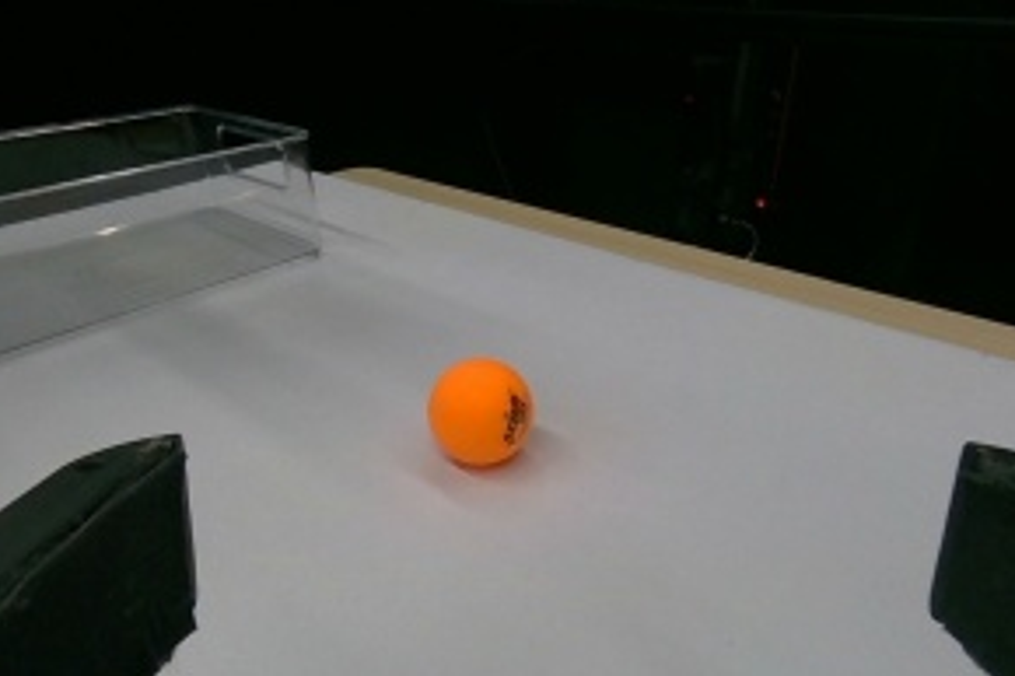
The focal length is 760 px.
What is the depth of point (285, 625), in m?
0.228
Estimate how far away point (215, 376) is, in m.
0.360
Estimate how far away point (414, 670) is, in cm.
21.2
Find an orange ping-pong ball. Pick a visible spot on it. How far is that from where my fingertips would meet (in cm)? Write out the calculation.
Where the fingertips would meet: at (545, 446), depth ≈ 11.2 cm
Orange ping-pong ball: at (484, 394), depth ≈ 27.3 cm
Forward = object depth − fingertip depth = 27.3 − 11.2 = 16.1 cm
Right of the fingertips ≈ -0.9 cm
Down from the fingertips ≈ -0.9 cm
Total distance = √(forward² + right² + down²) = √(16.1² + (-0.9)² + (-0.9)²) = 16.2 cm
